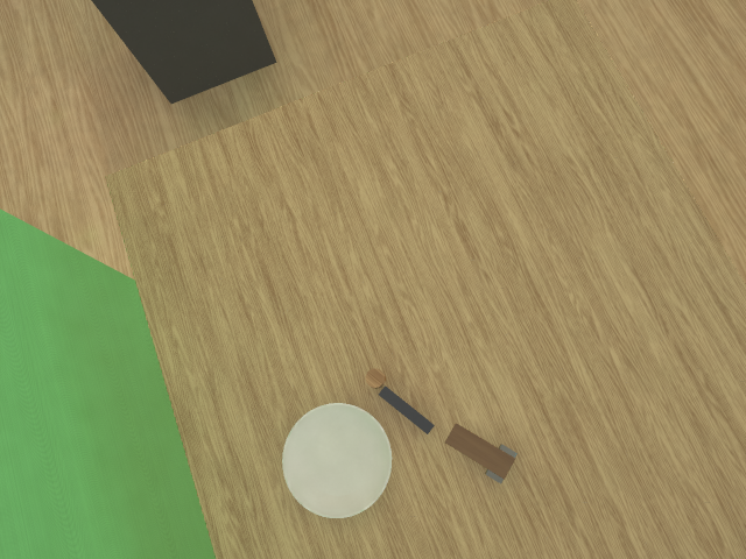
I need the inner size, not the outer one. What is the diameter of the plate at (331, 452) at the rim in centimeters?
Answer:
19.8 centimetres
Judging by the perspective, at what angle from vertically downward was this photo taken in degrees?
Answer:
15°
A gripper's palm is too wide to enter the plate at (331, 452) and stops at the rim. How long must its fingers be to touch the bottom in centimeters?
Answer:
2.5 centimetres
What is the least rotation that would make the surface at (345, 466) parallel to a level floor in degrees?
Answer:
0°
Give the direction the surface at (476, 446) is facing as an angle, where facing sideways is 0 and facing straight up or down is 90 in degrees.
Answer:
76°
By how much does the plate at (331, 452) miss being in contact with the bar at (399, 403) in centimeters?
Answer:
3.8 centimetres
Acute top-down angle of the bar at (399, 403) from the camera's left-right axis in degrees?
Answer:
39°
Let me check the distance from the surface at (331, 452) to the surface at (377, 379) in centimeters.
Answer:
16.4 centimetres
